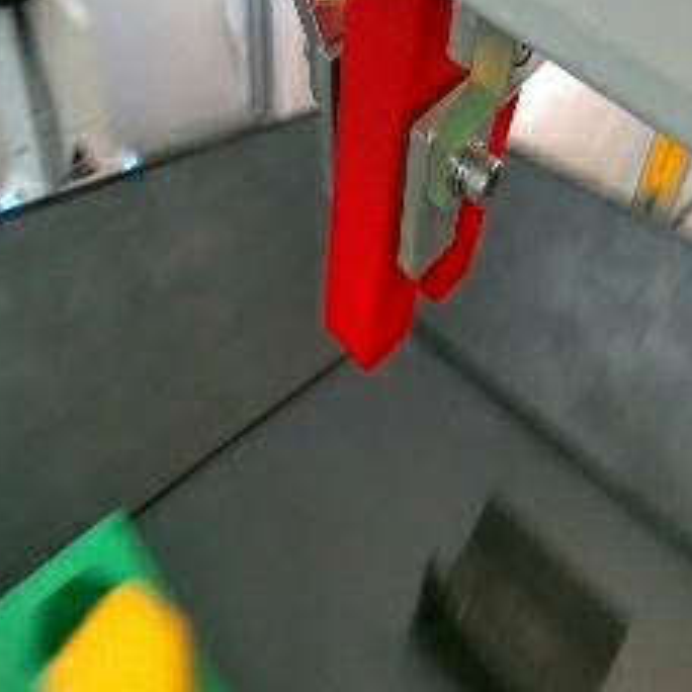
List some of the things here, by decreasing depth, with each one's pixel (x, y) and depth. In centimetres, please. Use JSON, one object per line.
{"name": "yellow object", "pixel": [663, 174], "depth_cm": 52.9}
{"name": "black plastic part", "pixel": [526, 620], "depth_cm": 37.1}
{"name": "yellow object", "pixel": [128, 641], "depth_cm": 25.0}

